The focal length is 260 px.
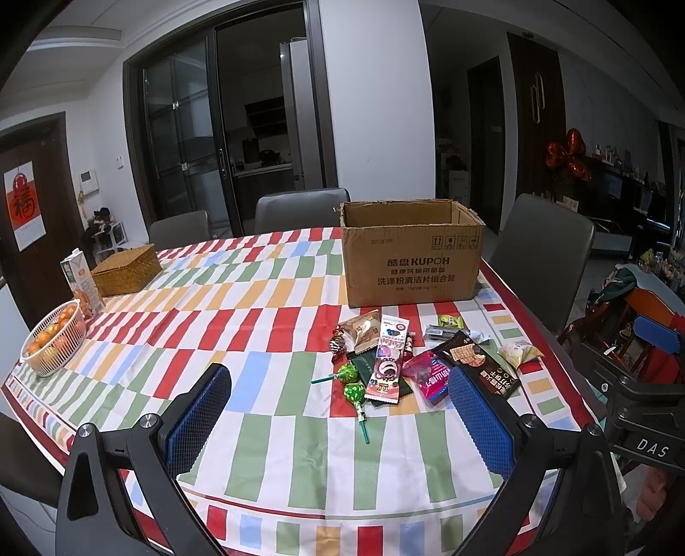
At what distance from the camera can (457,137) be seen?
3.101m

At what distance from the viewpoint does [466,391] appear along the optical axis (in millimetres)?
88

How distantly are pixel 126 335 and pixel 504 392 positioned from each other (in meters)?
0.693

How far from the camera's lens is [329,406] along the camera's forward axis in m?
0.294

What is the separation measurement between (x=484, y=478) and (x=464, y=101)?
403.2 centimetres

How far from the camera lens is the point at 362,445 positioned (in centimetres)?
24.7

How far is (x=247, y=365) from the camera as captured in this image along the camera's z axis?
14.28 inches

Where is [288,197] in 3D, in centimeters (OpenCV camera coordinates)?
(-19.1, -35.2, 93.7)

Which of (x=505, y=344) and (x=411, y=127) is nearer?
(x=505, y=344)

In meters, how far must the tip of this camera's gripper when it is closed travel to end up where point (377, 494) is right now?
0.177

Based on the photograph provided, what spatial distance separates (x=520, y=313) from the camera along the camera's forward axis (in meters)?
0.390

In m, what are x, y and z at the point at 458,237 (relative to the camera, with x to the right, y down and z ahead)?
(0.183, -0.083, 0.372)

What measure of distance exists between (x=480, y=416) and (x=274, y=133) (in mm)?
4000

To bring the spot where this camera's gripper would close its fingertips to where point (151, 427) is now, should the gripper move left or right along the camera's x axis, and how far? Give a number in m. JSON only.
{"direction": "left", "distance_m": 0.058}

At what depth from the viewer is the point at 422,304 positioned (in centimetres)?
44.8

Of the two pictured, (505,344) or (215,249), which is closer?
(505,344)

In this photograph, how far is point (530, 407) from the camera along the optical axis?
0.242 meters

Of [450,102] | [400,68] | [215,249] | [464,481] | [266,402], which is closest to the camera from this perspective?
[464,481]

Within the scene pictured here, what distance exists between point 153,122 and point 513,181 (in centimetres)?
322.0

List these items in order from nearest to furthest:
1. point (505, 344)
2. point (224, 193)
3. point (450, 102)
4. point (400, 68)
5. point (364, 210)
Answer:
point (505, 344), point (364, 210), point (400, 68), point (224, 193), point (450, 102)

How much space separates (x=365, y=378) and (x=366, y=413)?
1.85 inches

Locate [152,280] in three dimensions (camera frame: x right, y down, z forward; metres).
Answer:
(-0.578, -0.032, 0.664)

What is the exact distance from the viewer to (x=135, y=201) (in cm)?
153.7

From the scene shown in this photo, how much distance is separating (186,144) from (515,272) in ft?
6.823

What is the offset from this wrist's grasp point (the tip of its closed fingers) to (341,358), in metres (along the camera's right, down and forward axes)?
(0.004, 0.060, 0.231)

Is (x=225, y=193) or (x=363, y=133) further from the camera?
(x=225, y=193)

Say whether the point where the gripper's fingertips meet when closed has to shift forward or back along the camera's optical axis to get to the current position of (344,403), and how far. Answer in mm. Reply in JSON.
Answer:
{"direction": "forward", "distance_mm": 166}
